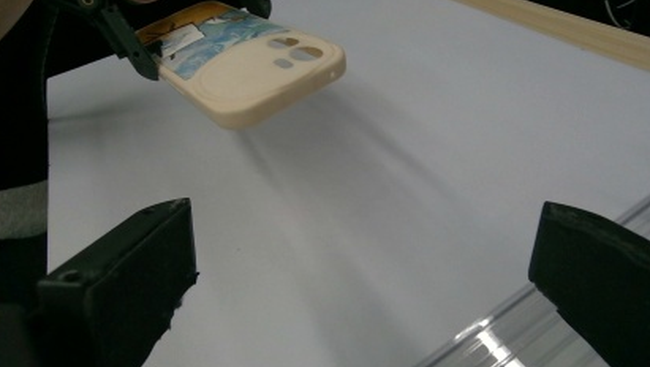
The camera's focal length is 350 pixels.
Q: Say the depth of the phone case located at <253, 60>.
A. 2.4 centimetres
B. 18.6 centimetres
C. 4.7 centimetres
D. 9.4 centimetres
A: B.
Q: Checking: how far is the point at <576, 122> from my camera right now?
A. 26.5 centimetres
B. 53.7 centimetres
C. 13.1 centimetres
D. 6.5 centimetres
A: A.
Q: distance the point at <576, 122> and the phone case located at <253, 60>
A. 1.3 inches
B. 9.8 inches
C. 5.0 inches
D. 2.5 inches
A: B.
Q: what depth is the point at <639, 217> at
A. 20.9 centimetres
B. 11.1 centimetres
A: A.
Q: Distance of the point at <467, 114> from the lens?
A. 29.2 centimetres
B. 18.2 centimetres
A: A.
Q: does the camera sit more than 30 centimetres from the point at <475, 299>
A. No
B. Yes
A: A.
